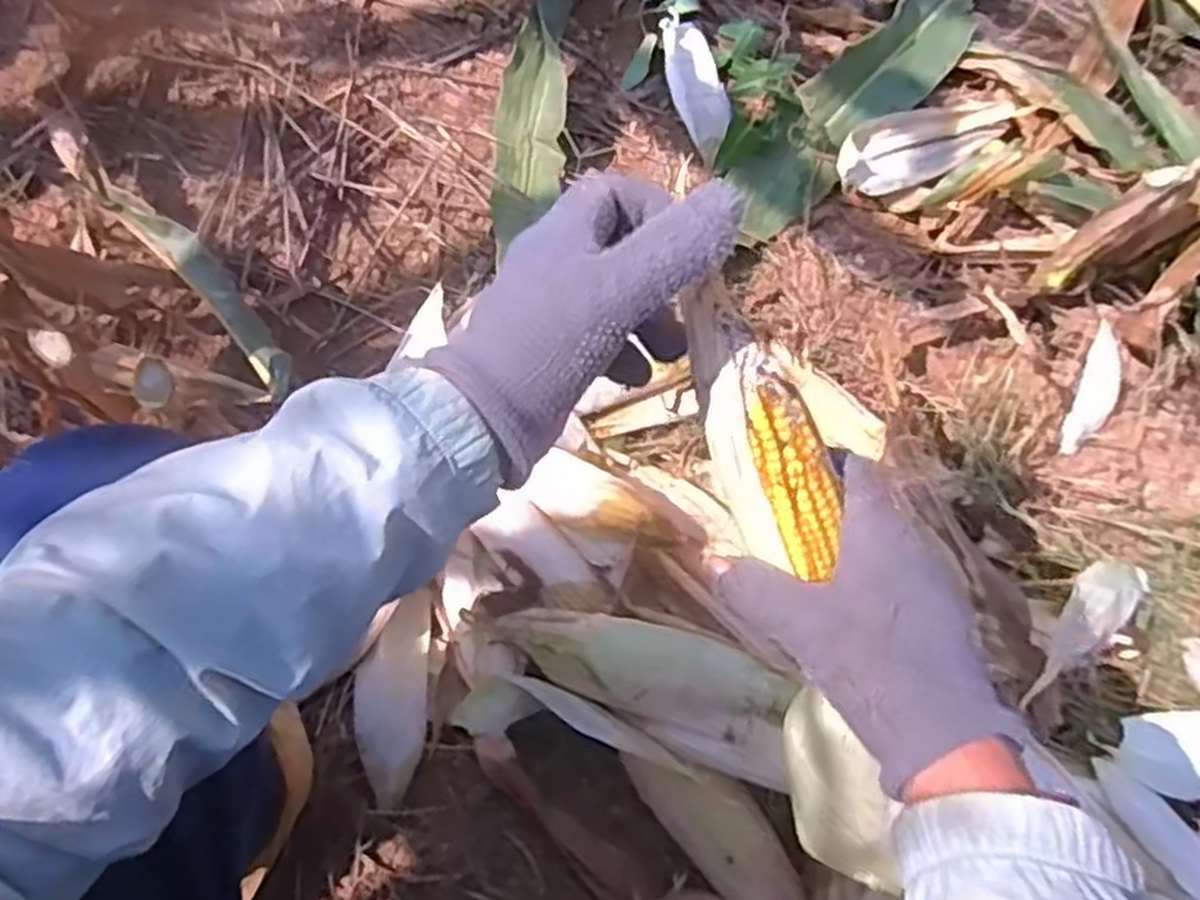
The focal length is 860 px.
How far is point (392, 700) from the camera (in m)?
0.67
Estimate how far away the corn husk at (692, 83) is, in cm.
92.4
